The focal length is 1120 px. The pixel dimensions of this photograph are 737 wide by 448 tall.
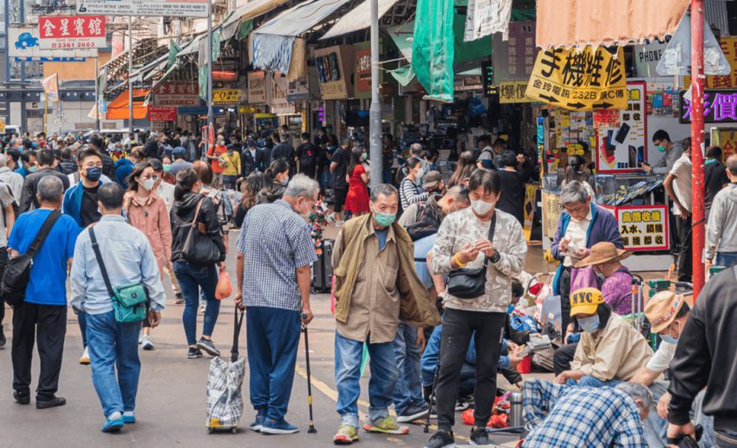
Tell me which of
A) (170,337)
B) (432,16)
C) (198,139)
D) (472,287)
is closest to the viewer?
(472,287)

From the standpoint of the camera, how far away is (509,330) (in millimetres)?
10172

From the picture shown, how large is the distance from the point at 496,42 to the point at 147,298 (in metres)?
8.48

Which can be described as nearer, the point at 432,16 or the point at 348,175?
the point at 432,16

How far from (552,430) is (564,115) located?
11.2m

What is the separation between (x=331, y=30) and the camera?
1852cm

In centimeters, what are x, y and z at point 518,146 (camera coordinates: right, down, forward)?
(271, -141, 2036)

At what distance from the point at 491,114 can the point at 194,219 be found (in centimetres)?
1072

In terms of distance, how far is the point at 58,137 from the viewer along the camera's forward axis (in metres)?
42.6

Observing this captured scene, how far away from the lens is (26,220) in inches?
356

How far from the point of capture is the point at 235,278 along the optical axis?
16266 millimetres

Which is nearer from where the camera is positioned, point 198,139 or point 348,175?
point 348,175

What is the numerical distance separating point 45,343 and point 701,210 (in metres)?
5.09

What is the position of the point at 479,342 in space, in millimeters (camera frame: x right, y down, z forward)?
(767, 824, 7789)

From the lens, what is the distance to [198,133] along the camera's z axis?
49.9 metres

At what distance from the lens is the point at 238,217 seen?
14367 millimetres

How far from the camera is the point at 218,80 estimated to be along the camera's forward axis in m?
35.6

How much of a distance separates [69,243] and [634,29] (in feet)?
16.6

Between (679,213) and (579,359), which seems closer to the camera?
(579,359)

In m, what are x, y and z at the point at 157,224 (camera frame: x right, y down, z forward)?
(-2.20, 0.01, 11.73)

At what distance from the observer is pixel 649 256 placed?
1483 cm

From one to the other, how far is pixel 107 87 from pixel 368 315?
152ft

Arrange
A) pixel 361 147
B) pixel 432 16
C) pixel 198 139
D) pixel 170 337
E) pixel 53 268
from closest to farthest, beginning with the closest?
pixel 53 268 → pixel 170 337 → pixel 432 16 → pixel 361 147 → pixel 198 139
